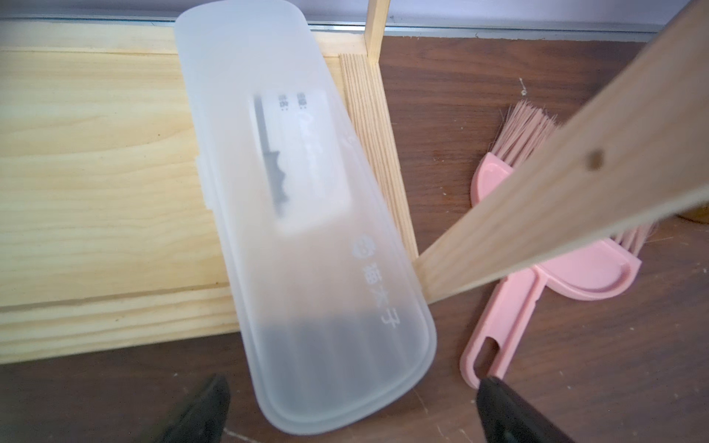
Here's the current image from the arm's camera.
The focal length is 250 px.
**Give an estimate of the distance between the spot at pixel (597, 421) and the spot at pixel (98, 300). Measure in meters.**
0.267m

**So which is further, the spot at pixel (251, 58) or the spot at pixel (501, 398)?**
The spot at pixel (251, 58)

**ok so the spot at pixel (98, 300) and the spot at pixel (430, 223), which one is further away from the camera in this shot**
The spot at pixel (430, 223)

